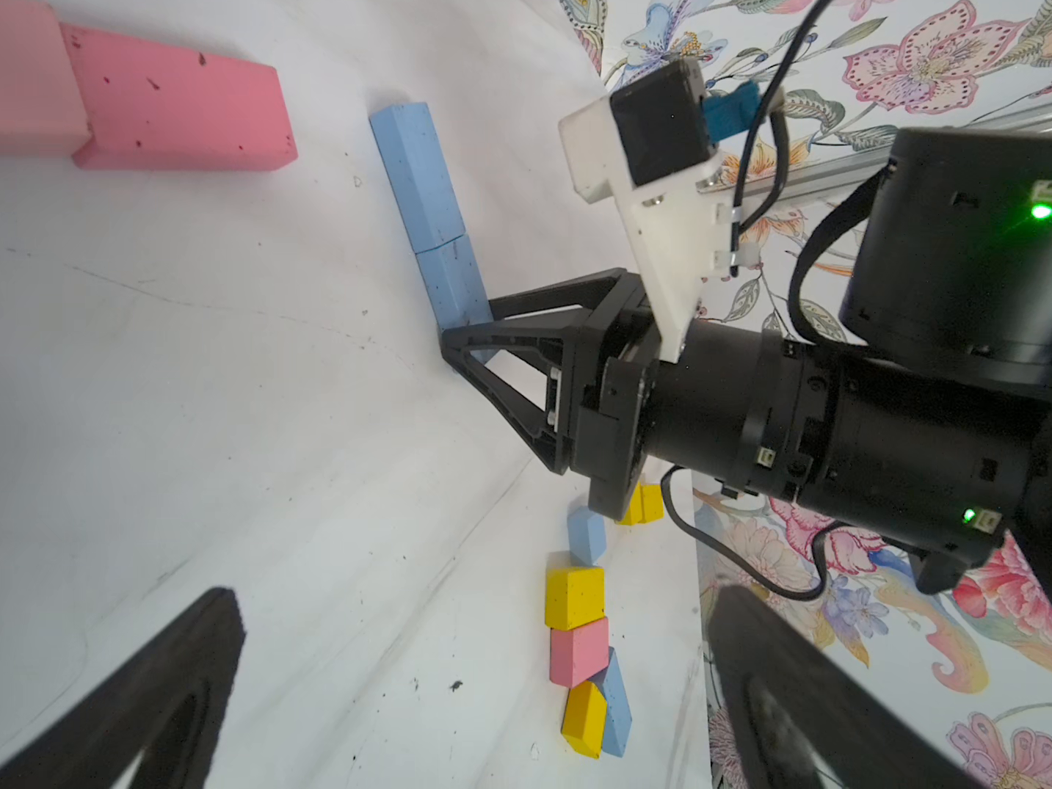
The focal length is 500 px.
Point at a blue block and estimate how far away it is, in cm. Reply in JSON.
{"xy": [457, 280], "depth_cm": 23.8}
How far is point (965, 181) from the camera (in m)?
0.12
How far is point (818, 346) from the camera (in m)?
0.17
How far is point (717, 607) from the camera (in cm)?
9.6
